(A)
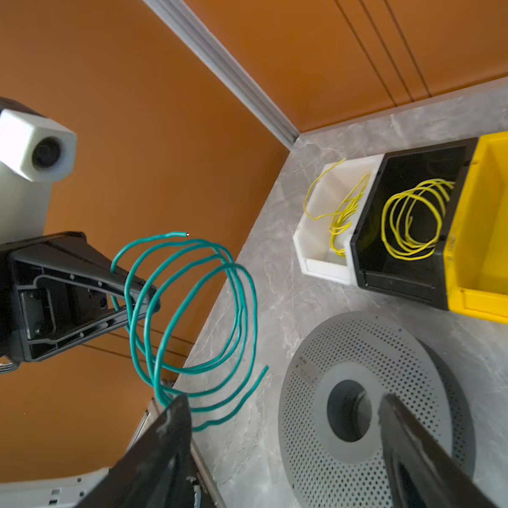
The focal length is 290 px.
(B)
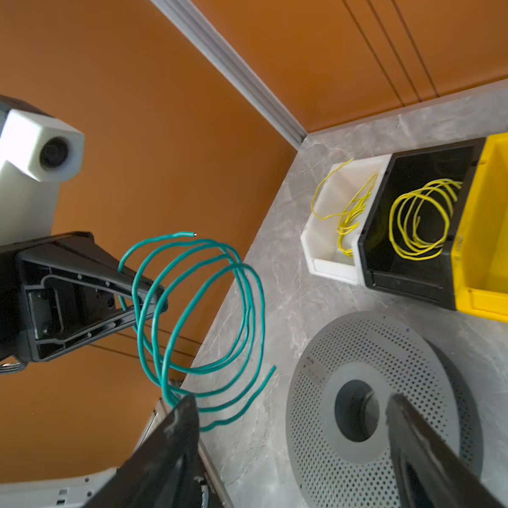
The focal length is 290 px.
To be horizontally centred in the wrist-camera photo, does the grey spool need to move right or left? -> left
